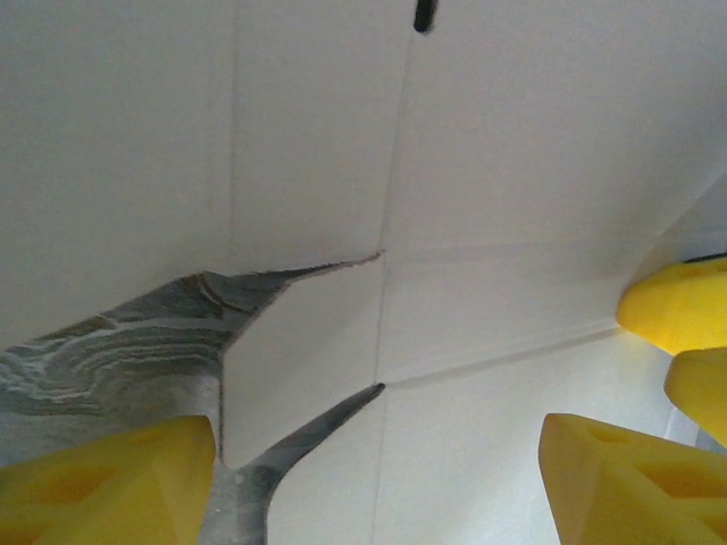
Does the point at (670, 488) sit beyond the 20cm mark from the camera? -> Nope.
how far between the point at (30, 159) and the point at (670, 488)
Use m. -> 0.115m.
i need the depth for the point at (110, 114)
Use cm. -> 7.5cm.
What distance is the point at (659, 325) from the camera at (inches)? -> 6.9in.
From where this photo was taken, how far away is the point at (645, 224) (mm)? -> 174mm.
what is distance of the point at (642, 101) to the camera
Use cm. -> 15.2cm.
